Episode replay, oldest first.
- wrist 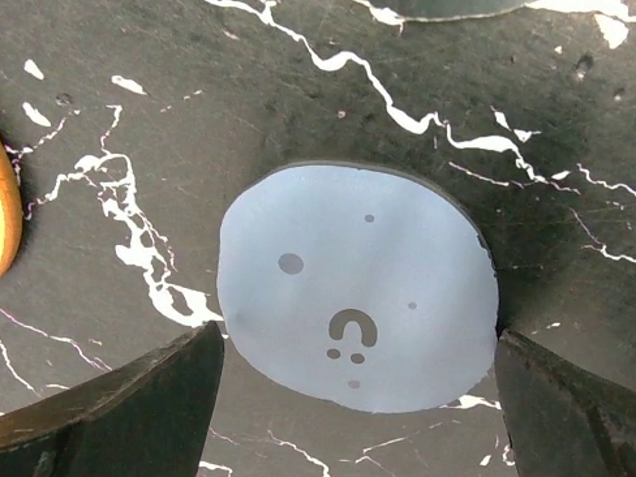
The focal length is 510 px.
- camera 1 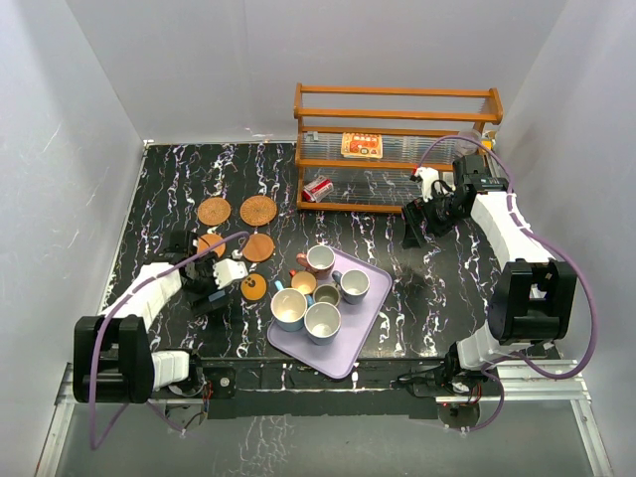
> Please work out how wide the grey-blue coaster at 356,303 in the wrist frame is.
79 mm
